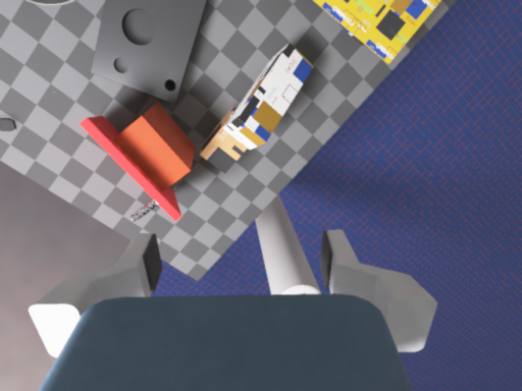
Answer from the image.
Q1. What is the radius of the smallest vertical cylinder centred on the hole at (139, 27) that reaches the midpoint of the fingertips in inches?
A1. 5.8

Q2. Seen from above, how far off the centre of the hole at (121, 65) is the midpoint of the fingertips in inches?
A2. 5.6

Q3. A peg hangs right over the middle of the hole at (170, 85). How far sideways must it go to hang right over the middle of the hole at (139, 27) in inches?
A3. 2.9

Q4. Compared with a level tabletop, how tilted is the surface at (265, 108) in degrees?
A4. 32

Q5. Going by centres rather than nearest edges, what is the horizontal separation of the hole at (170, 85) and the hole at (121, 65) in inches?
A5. 2.5

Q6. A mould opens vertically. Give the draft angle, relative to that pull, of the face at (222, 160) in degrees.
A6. 90

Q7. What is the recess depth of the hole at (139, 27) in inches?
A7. 0.5

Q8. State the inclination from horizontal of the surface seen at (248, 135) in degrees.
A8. 57

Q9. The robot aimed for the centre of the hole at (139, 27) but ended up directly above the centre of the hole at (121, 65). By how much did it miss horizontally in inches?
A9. 2.0

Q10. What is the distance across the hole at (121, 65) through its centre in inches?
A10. 0.7

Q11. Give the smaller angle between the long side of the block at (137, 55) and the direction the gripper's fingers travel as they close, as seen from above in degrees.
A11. 67

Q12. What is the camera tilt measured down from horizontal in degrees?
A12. 67

